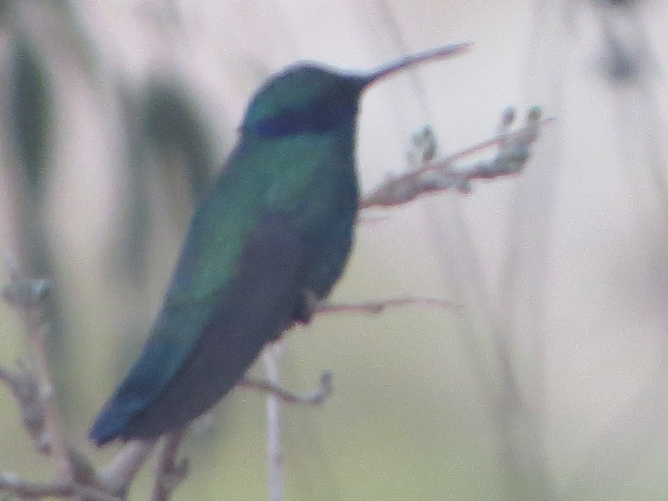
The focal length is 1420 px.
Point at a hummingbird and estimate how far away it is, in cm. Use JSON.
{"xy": [253, 247], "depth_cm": 30.0}
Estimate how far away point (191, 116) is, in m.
0.312
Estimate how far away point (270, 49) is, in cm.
36.0
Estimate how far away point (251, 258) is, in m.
0.298
